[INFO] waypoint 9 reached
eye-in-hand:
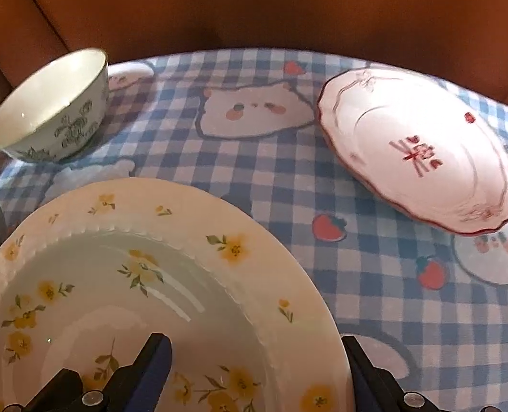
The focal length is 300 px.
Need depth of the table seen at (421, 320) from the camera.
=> The z-distance from the camera to the table seen at (421, 320) is 15.3 cm.
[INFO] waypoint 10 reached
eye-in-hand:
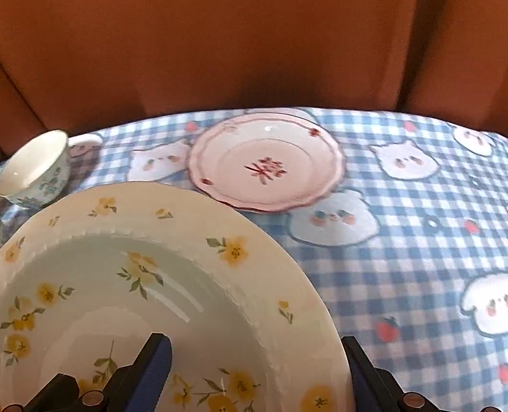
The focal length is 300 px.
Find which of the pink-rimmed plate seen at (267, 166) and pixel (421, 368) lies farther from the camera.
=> In this photo, of the pink-rimmed plate seen at (267, 166) and pixel (421, 368), the more distant one is the pink-rimmed plate seen at (267, 166).
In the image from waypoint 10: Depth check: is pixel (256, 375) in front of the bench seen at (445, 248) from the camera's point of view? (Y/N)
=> Y
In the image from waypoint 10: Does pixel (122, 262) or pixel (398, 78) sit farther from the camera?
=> Depth comparison of pixel (122, 262) and pixel (398, 78): the farther is pixel (398, 78).
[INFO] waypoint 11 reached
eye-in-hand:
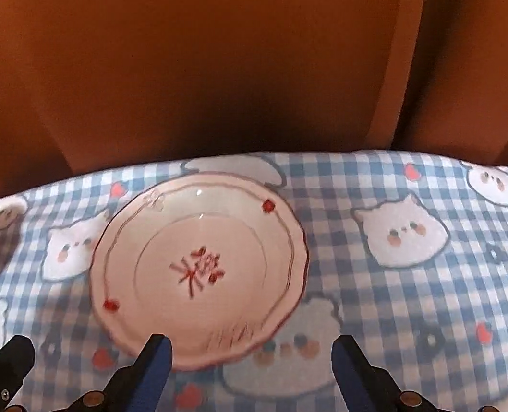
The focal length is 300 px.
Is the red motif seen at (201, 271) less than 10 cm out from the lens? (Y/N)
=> N
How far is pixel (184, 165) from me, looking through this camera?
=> Pixel (184, 165) is at a depth of 32.2 cm.
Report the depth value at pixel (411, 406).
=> Along the camera's viewing axis, pixel (411, 406) is 6.0 cm out.
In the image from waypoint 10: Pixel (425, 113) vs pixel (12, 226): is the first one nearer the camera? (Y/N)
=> N
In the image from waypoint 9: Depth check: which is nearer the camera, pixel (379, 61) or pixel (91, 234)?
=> From the camera's viewpoint, the closer of pixel (379, 61) and pixel (91, 234) is pixel (91, 234).
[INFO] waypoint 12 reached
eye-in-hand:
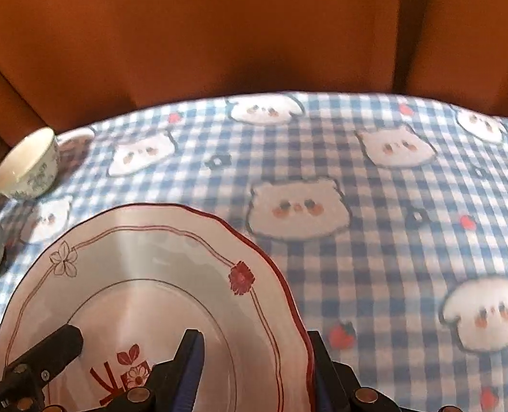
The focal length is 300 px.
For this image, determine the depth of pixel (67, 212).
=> By my estimate, pixel (67, 212) is 33.8 cm from the camera.
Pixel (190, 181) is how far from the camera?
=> By my estimate, pixel (190, 181) is 33.5 cm from the camera.
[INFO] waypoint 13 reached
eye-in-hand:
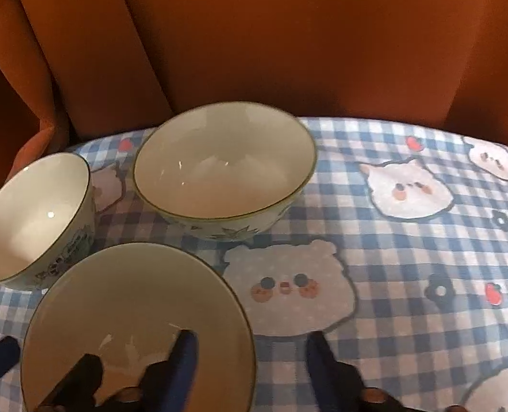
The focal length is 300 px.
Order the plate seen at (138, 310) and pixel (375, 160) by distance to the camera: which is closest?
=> Comparing the plate seen at (138, 310) and pixel (375, 160), the smaller distance from the camera belongs to the plate seen at (138, 310).
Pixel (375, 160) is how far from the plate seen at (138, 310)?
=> The plate seen at (138, 310) and pixel (375, 160) sit about 26.1 cm from each other.
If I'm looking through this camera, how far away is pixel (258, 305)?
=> Pixel (258, 305) has a depth from the camera of 19.6 cm.
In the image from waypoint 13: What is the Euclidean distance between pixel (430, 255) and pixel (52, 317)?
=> As the crow flies, pixel (430, 255) to pixel (52, 317) is 27.6 cm.
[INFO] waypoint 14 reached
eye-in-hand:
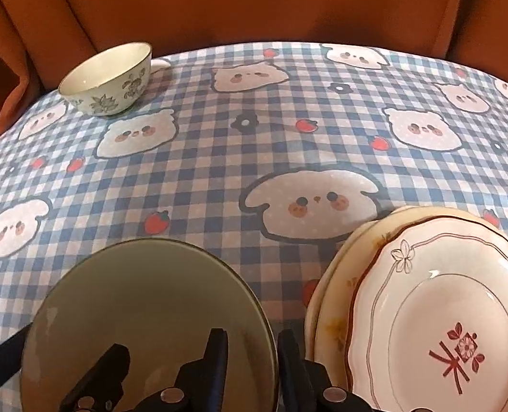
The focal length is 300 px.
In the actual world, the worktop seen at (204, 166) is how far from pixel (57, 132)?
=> The actual distance between the worktop seen at (204, 166) and pixel (57, 132) is close to 25.8 cm.
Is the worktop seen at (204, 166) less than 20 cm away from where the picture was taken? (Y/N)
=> N
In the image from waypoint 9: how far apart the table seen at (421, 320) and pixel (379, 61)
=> The distance of the table seen at (421, 320) from pixel (379, 61) is about 28.8 cm.
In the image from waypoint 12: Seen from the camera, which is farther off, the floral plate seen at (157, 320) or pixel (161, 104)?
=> Of the two, the floral plate seen at (157, 320) and pixel (161, 104), the farther is pixel (161, 104).
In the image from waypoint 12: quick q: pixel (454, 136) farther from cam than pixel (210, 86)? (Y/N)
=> N
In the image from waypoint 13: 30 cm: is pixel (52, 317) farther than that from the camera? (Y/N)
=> N
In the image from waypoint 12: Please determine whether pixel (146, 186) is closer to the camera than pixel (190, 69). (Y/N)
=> Y
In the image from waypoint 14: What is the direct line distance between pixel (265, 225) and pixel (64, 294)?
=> The direct distance between pixel (265, 225) and pixel (64, 294) works out to 15.6 cm.
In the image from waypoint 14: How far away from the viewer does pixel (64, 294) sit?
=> The distance from the camera to pixel (64, 294) is 12.2 cm.
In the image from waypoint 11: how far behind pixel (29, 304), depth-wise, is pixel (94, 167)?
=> The offset in depth of pixel (94, 167) relative to pixel (29, 304) is 11.2 cm.
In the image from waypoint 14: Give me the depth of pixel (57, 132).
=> Along the camera's viewing axis, pixel (57, 132) is 35.1 cm out.
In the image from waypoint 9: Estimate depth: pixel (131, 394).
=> Seen from the camera, pixel (131, 394) lies at a depth of 6.6 cm.
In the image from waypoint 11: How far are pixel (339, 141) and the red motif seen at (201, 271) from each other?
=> The vector from pixel (339, 141) to the red motif seen at (201, 271) has a length of 20.8 cm.
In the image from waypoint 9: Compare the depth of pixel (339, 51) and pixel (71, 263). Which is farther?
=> Out of pixel (339, 51) and pixel (71, 263), the one further from the camera is pixel (339, 51).
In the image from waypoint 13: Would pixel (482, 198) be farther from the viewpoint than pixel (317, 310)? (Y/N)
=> Y
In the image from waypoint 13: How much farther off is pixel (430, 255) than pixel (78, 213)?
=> Relative to pixel (78, 213), pixel (430, 255) is further back by 4.6 cm.
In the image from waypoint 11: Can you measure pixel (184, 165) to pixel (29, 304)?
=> Taking depth into account, pixel (184, 165) and pixel (29, 304) are 22.6 cm apart.
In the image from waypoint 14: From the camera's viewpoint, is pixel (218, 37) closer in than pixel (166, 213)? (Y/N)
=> N
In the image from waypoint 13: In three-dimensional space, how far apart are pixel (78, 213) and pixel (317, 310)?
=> The distance separating pixel (78, 213) and pixel (317, 310) is roughly 17.6 cm.
